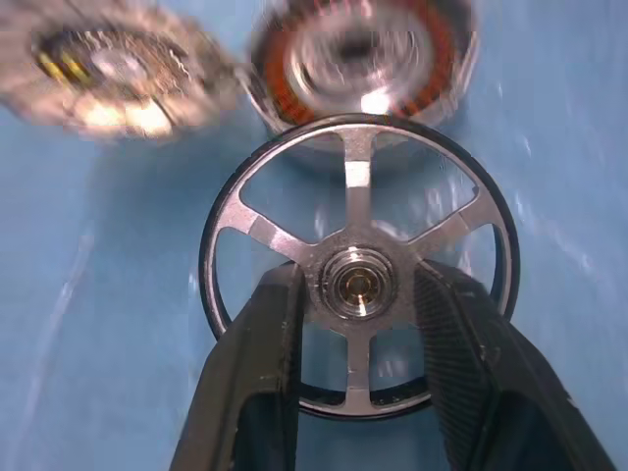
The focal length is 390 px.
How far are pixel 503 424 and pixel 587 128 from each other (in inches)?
5.44

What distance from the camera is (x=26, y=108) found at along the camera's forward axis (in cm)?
11.2

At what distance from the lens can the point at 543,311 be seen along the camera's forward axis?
0.131 m

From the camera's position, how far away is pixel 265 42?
16.0 centimetres

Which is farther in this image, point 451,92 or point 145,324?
point 145,324

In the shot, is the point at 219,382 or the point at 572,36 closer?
the point at 219,382

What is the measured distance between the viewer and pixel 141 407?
0.494ft

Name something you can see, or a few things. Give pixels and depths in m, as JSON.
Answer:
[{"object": "spoked rotor", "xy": [358, 283], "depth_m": 0.096}]

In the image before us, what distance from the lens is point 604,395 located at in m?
0.121

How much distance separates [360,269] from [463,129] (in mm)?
98

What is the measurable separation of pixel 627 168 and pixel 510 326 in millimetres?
116

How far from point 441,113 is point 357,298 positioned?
0.083 metres

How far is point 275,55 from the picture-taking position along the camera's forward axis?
0.158 meters

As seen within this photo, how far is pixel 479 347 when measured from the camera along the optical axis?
0.065 metres

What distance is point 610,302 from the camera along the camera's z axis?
0.422ft

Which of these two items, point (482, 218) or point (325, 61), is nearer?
point (482, 218)

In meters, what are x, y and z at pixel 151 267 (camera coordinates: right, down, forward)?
(-0.071, 0.014, 0.169)

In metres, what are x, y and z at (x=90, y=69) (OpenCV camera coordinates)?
(-0.077, -0.058, 0.132)
